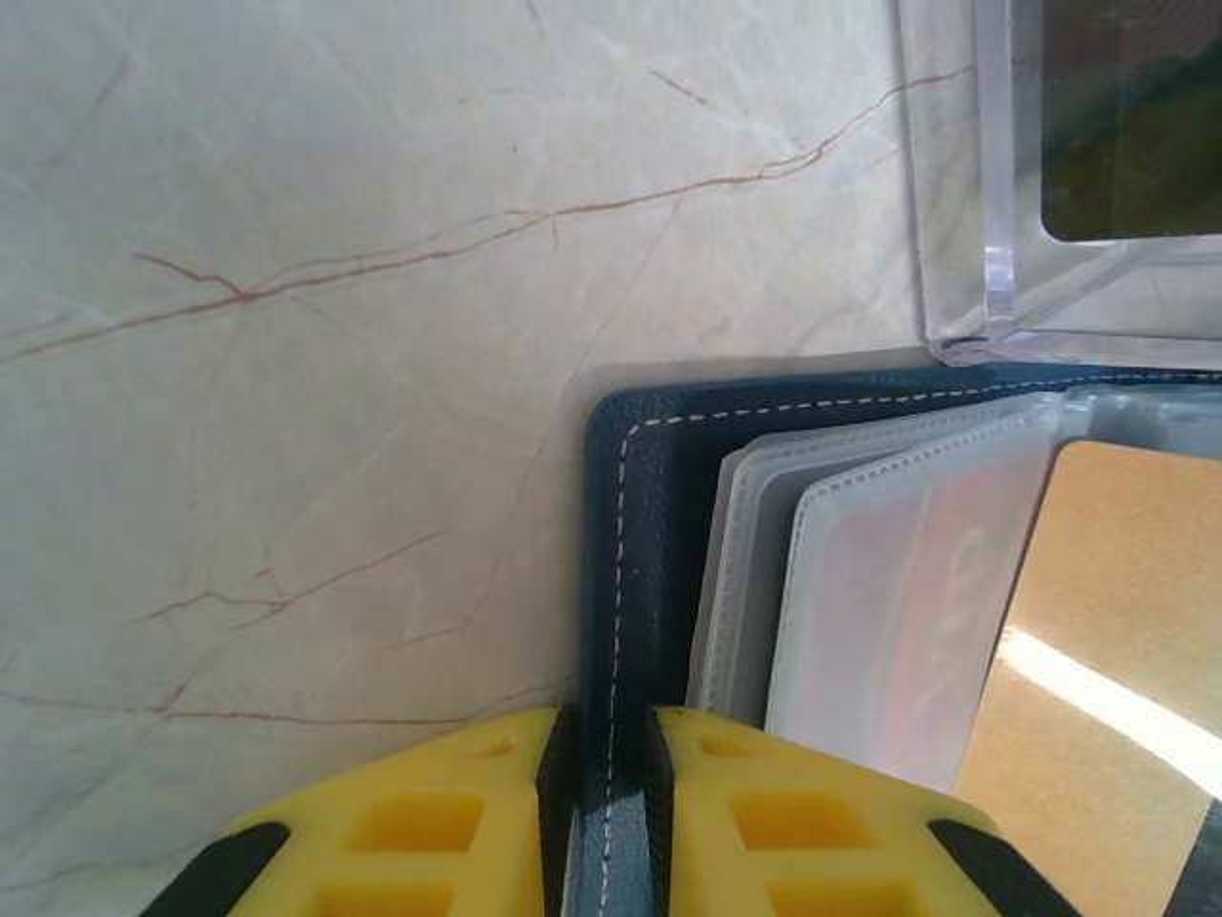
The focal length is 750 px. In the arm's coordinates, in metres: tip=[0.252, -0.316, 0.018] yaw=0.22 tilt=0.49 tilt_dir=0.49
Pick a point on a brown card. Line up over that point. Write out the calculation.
Brown card: pixel (1093, 763)
Going straight down, the gripper lands at: (606, 744)
Error right in the image: about 0.070 m
Error up in the image: about -0.015 m
Image right, in the arm's axes = (cos(yaw), sin(yaw)) = (cos(0.22), sin(0.22)) = (0.976, 0.218)
Image up, in the arm's axes = (-sin(yaw), cos(yaw)) = (-0.218, 0.976)
Move = error right * image right + error up * image up = 0.070 * (0.976, 0.218) + (-0.015) * (-0.218, 0.976) = (0.072, 0.001) m
Target = tip + move = (0.252, -0.316) + (0.072, 0.001) = (0.324, -0.315) m
Distance to move = sqrt(0.072^2 + 0.001^2) = 0.072 m
Already lined up (within 0.02 m)? 0.072 >= 0.02, so no
